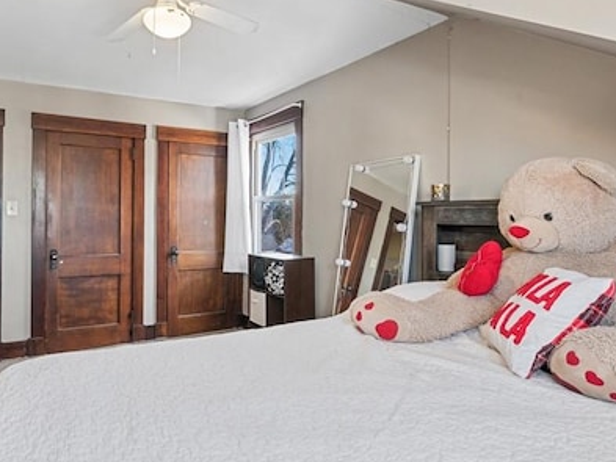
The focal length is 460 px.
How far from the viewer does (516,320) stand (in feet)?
5.09

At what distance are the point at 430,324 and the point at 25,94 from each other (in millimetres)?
3698

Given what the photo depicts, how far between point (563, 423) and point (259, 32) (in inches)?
99.4

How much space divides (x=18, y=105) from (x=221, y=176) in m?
1.94

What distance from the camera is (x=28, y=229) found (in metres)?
3.68

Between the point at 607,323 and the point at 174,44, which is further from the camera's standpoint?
the point at 174,44

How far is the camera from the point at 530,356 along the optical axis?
1.43 meters

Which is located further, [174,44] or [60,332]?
[60,332]

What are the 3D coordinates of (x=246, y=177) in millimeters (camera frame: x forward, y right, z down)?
(4507, -620, -527)

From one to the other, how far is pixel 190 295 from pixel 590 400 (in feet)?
12.3

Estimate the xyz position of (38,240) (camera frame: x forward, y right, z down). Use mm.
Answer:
(3711, -2307, 80)

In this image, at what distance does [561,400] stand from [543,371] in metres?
0.19

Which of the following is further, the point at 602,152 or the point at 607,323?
the point at 602,152

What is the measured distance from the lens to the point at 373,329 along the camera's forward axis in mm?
1823

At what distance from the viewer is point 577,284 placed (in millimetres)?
1508

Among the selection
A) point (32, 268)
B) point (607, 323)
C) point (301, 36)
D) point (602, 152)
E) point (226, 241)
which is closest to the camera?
point (607, 323)

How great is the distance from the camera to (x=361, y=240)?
3239 mm

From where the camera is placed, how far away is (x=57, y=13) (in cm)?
242

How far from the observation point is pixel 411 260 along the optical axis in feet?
9.30

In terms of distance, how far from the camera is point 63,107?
12.5 ft

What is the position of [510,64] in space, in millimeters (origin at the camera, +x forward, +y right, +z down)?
(2420, 981, -826)

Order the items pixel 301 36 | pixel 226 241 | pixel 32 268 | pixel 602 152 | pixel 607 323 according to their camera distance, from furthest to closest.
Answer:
pixel 226 241, pixel 32 268, pixel 301 36, pixel 602 152, pixel 607 323

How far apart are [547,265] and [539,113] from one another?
34.2 inches
